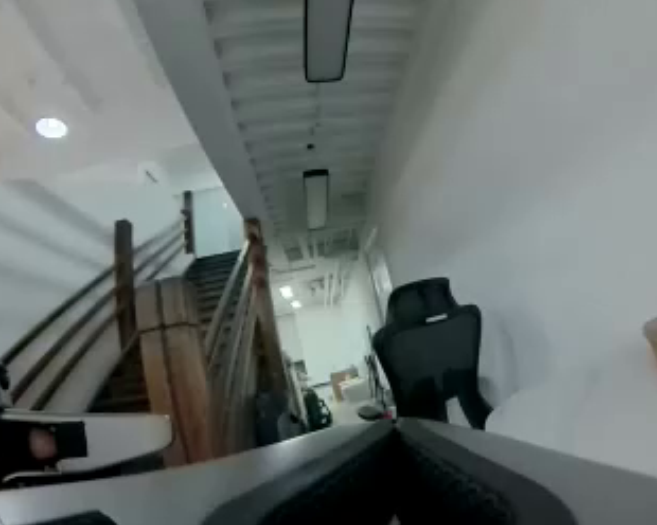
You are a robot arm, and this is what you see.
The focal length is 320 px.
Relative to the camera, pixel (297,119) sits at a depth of 7.9 feet.
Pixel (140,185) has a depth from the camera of 12.9 feet.
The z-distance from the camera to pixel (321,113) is 7.8 feet.
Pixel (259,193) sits 10.2 feet from the camera.
